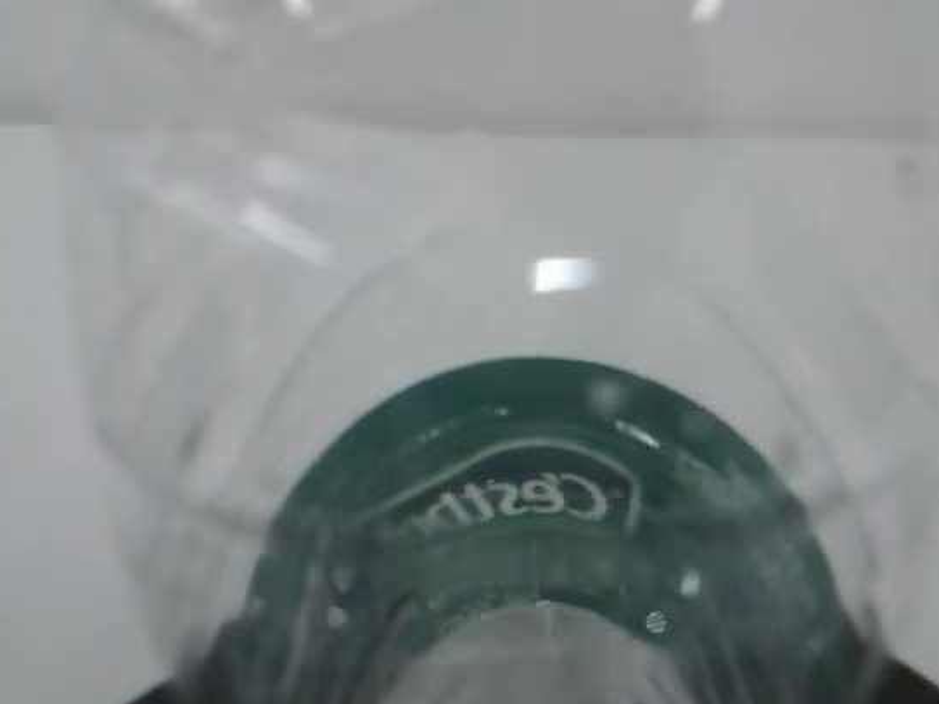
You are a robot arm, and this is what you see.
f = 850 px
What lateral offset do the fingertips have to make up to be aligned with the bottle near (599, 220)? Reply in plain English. Close to 0.029 meters right.
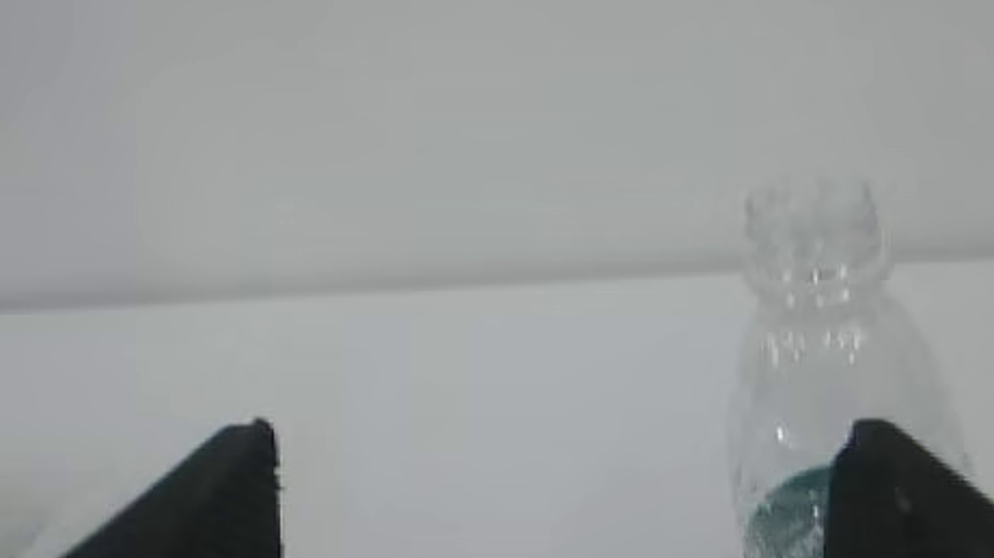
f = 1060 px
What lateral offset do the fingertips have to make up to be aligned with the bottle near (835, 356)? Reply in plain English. Close to 0.072 meters right.
